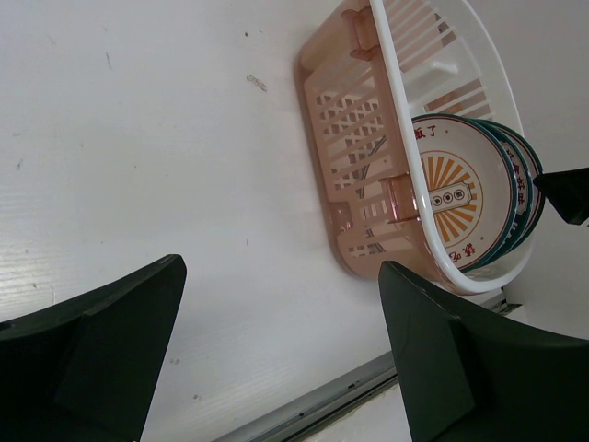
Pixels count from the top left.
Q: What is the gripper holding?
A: The gripper's open jaws aren't holding anything.
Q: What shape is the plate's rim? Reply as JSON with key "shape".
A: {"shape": "round"}
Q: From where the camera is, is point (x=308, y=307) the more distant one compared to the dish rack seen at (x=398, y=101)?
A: Yes
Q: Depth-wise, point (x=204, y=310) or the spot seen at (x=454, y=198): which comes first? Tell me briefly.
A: Going with point (x=204, y=310).
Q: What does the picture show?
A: A pinkish plastic basket with a white rim holds patterned, dark-rimmed plates on a worn white surface, with black gripper jaws in the foreground.
